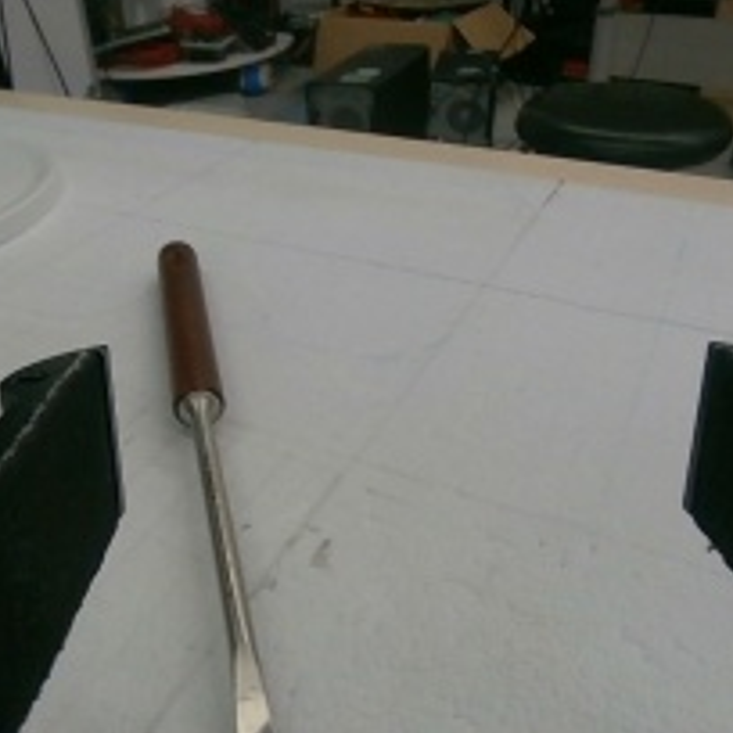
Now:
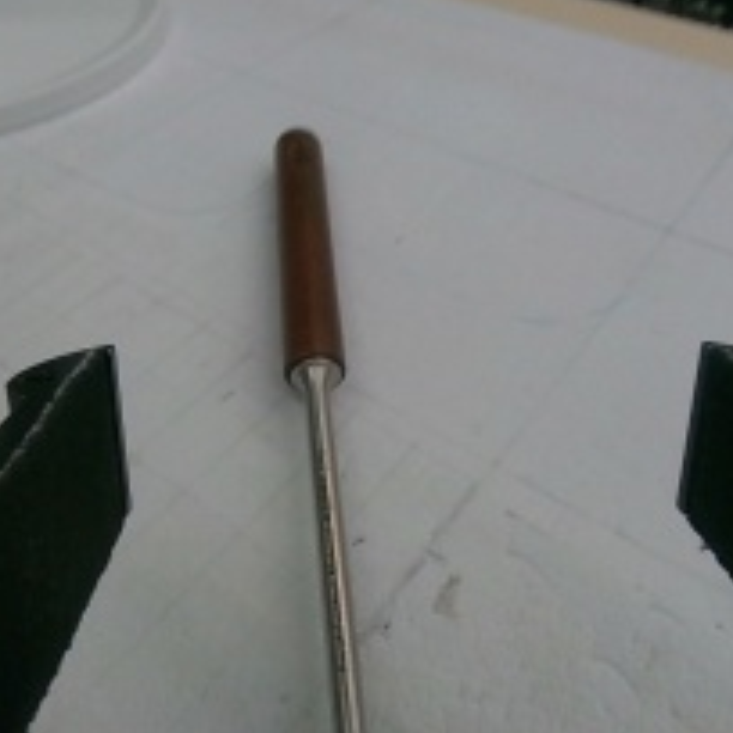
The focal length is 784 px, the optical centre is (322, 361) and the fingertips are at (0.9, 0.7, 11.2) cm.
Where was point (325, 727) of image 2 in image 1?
[224, 661]
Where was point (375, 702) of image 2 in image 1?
[267, 637]
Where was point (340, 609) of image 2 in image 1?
[232, 576]
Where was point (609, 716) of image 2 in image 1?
[457, 615]
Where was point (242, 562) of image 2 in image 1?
[149, 554]
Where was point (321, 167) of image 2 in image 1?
[197, 268]
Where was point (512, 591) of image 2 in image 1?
[374, 542]
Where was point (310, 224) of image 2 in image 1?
[189, 305]
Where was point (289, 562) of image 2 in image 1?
[187, 549]
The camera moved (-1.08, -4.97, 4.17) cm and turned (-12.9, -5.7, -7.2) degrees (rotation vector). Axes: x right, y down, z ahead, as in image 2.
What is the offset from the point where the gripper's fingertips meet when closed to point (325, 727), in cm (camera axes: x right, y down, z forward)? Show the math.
Same point in image 1: (224, 661)
Lens distortion: small
Corrected for the turn = (224, 661) rotated by (12.9, 5.7, 7.2) degrees = (282, 462)
Disparity in y = 462 − 727 = -265 px
Pixels from centre = 462 − 361 = 101 px
Depth = (focal length × move down − pixels from centre × move ahead) ÷ disparity = (784 × (-4.97) − 101 × 4.17) ÷ (-265) = (-3896.48 − 421.17) ÷ (-265) = -4317.65 ÷ (-265) = 16.3 cm
Right of the camera = (x − centre x) × depth ÷ focal length = (325 − 322) × 16.3 ÷ 784 = 0.1 cm
Down from the camera = (y − centre y) × depth ÷ focal length = (727 − 361) × 16.3 ÷ 784 = 7.6 cm
Offset = (right, down, depth) − fingertips = (0.1, 7.6, 16.3) − (0.9, 0.7, 11.2) = (-0.8, 6.9, 5.1) cm
Between the fingers? no
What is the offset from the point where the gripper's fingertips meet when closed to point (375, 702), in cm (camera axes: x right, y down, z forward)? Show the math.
Same point in image 1: (267, 637)
Lens distortion: small
Corrected for the turn = (267, 637) rotated by (12.9, 5.7, 7.2) degrees = (324, 446)
Disparity in y = 446 − 702 = -256 px
Pixels from centre = 446 − 361 = 85 px
Depth = (focal length × move down − pixels from centre × move ahead) ÷ disparity = (784 × (-4.97) − 85 × 4.17) ÷ (-256) = (-3896.48 − 354.45) ÷ (-256) = -4250.93 ÷ (-256) = 16.6 cm
Right of the camera = (x − centre x) × depth ÷ focal length = (375 − 322) × 16.6 ÷ 784 = 1.1 cm
Down from the camera = (y − centre y) × depth ÷ focal length = (702 − 361) × 16.6 ÷ 784 = 7.2 cm
Offset = (right, down, depth) − fingertips = (1.1, 7.2, 16.6) − (0.9, 0.7, 11.2) = (0.2, 6.5, 5.4) cm
Between the fingers? no
